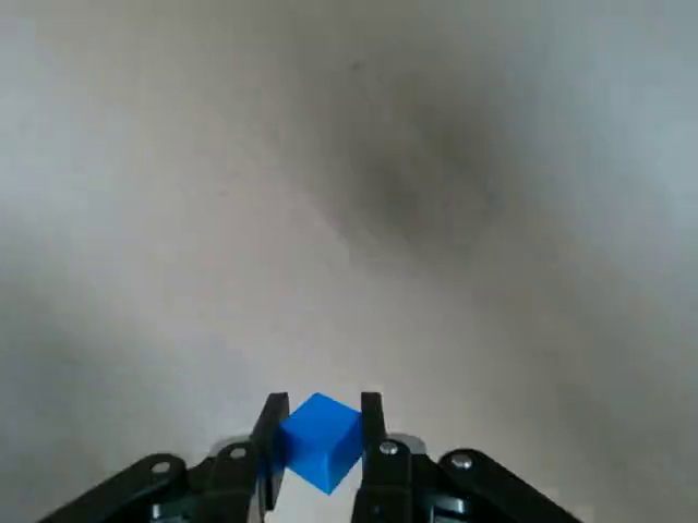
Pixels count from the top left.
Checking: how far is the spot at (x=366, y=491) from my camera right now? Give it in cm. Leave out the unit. 8.5
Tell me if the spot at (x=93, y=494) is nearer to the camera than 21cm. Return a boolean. true
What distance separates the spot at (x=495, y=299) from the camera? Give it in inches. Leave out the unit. 9.8
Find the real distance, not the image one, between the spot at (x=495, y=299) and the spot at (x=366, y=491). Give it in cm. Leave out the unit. 18.5
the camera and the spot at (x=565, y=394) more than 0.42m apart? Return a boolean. false
